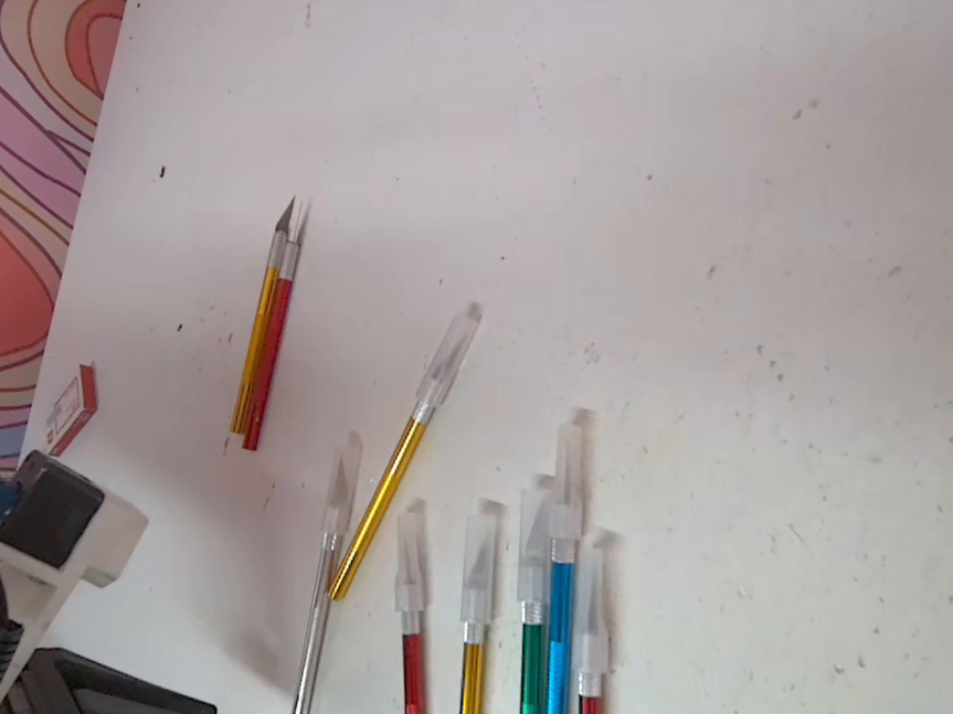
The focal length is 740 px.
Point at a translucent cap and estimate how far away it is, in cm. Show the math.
Position in the image: (456, 342)
Edge pixels: (417, 420), (477, 302)
Span in the image = √((477 − 417)² + (420 − 302)²) = 132 px
True span ≈ 5.8 cm
Distance from the camera = focal length × true span / span in the image = 740 × 5.8 / 132 = 32.5 cm
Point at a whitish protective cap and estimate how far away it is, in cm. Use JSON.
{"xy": [412, 517], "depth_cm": 34.3}
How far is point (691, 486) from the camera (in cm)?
25.8
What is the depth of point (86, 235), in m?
0.655
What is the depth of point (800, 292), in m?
0.245
